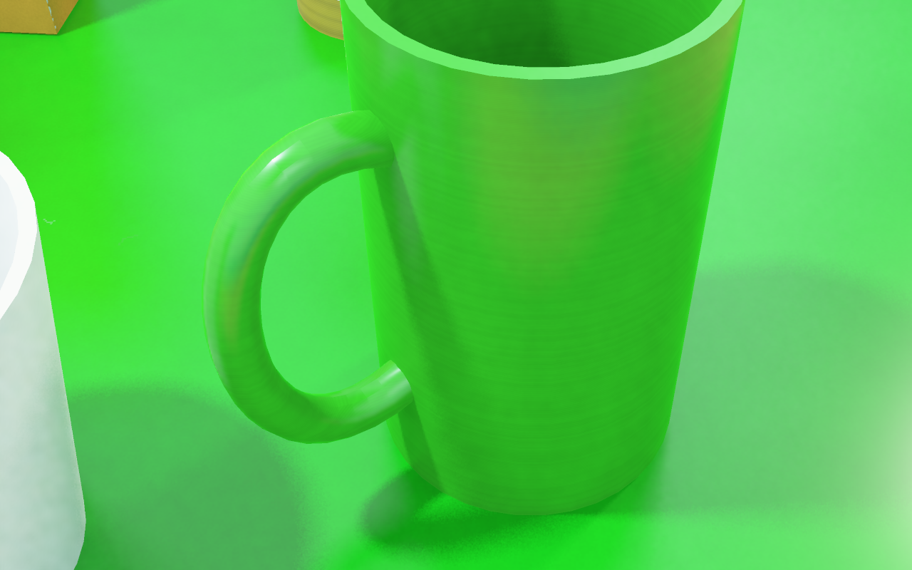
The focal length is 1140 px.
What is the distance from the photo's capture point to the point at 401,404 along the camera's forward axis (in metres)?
0.23

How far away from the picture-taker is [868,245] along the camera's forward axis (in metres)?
0.30

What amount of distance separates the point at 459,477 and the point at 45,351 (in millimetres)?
90

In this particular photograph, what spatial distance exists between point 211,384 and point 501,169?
12.4 cm

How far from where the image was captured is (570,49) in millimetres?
236

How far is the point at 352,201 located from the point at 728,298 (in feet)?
0.35

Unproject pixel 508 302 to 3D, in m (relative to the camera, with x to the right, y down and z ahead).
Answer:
(0.009, 0.003, 0.199)

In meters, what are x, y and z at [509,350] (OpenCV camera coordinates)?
(0.010, 0.012, 0.209)

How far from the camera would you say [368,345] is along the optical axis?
0.28 m

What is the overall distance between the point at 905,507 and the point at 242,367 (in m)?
0.15

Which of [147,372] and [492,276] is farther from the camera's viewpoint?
[147,372]

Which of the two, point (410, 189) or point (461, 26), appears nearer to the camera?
point (410, 189)

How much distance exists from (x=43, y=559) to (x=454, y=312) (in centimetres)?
9.5

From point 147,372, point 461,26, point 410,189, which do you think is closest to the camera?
point 410,189

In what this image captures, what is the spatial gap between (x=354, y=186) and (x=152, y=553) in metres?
0.12

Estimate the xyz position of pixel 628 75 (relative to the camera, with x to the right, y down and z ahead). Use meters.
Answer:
(0.025, -0.031, 0.167)

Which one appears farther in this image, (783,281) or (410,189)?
(783,281)

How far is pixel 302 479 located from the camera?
25.4 cm

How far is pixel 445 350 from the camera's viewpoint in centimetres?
21.5

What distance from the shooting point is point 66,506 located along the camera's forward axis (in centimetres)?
22.6

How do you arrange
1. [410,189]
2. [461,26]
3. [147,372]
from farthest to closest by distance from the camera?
[147,372] > [461,26] > [410,189]

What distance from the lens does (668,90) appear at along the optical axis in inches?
6.81

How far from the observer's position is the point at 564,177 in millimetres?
178
